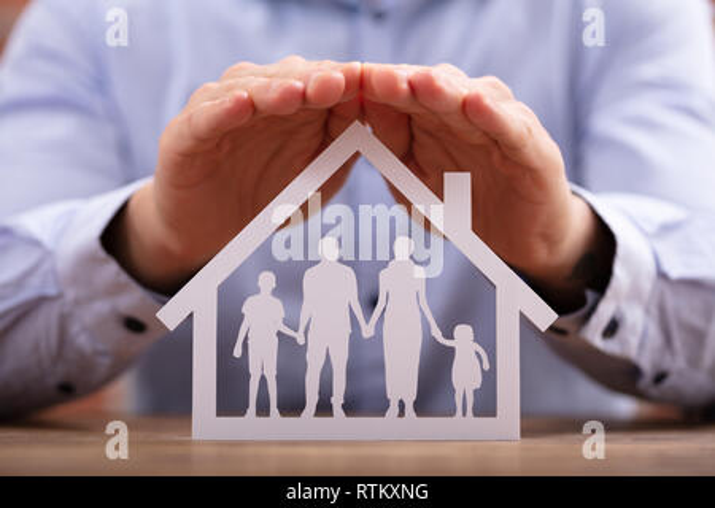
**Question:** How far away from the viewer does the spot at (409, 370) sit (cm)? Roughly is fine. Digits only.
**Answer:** 56

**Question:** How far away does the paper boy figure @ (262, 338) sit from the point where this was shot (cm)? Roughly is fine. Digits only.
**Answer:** 56

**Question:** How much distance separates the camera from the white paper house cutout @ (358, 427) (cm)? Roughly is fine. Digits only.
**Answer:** 55

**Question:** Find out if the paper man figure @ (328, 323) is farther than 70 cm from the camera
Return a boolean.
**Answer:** False

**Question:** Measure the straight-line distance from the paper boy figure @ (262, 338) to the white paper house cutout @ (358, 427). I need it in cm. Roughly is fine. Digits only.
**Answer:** 6

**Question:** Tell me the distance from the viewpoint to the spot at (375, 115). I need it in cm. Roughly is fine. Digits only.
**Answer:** 56

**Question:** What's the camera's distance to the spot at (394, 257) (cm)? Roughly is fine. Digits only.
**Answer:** 56

